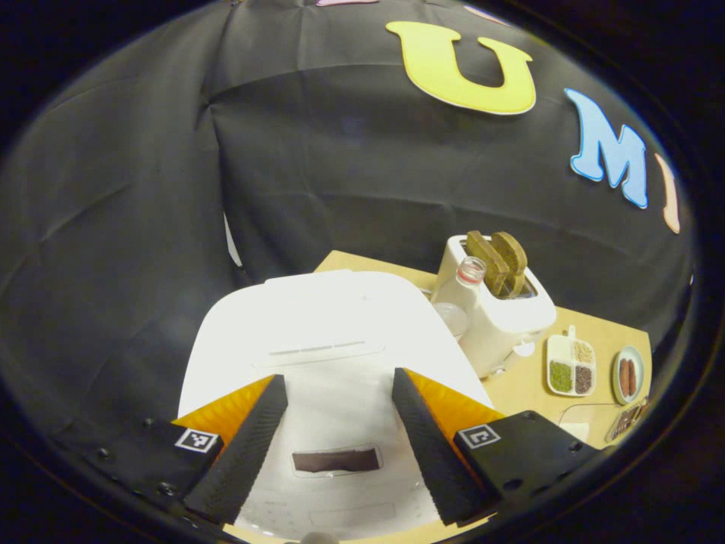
<question>Quick one: depth of the spot at (503, 279)?</question>
<answer>322 millimeters.</answer>
<question>Depth estimate for the spot at (502, 236), please.</question>
<answer>349 millimeters.</answer>
<question>In terms of distance to the camera, which is greater: the spot at (538, 274) or the spot at (414, 140)?</question>
<answer>The spot at (538, 274).</answer>
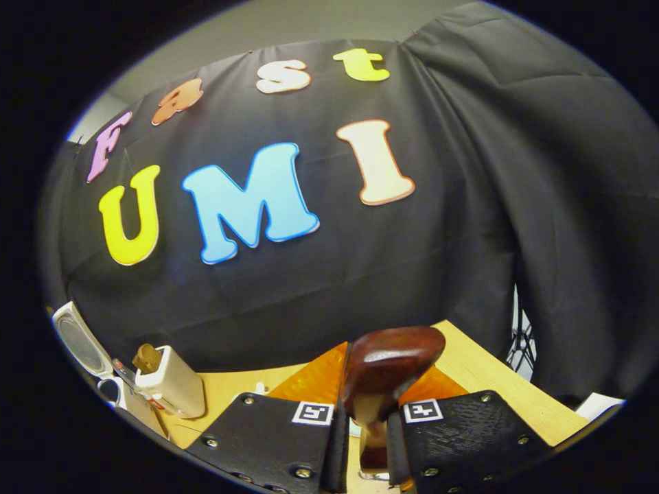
<question>Quick one: depth of the spot at (244, 123)?</question>
<answer>557 millimeters.</answer>
<question>Depth estimate for the spot at (482, 293), please.</question>
<answer>577 millimeters.</answer>
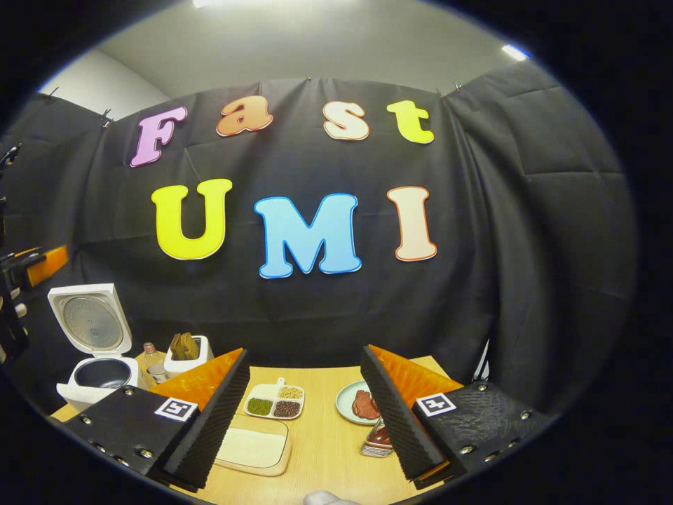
<question>Quick one: depth of the chopstick holder near (187, 356)?</question>
<answer>456 millimeters.</answer>
<question>Depth estimate for the spot at (280, 254), please.</question>
<answer>758 millimeters.</answer>
